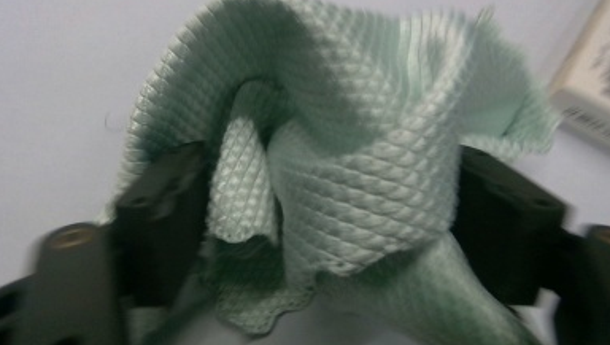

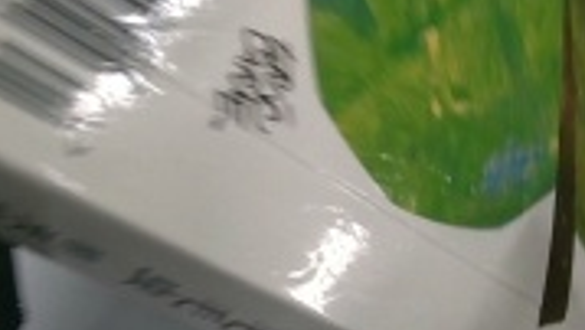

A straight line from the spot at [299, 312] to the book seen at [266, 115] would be 21 mm long.
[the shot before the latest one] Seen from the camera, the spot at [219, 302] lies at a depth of 95 mm.
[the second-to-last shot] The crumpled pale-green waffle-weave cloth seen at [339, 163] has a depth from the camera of 69 mm.
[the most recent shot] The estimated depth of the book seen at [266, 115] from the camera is 73 mm.
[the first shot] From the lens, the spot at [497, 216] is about 72 mm away.
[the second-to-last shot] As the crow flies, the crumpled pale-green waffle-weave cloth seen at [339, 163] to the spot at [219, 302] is 56 mm.
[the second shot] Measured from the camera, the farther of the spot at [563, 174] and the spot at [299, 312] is the spot at [563, 174].
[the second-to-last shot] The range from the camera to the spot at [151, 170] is 78 mm.
